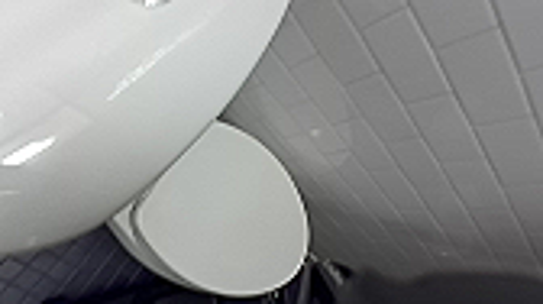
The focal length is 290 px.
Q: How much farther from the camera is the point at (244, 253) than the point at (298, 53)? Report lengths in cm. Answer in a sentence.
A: Seen from the camera, the point at (244, 253) lies further off than the point at (298, 53) by about 15.7 centimetres.
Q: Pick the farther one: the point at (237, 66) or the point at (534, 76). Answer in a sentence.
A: Given the point at (237, 66) and the point at (534, 76), the farther one from the lens is the point at (534, 76).
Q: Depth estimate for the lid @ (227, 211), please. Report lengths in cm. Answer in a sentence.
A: From the viewpoint of this photo, the lid @ (227, 211) is 67.6 centimetres away.
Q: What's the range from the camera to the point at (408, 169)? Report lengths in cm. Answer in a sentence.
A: In camera coordinates, the point at (408, 169) has a depth of 60.7 centimetres.
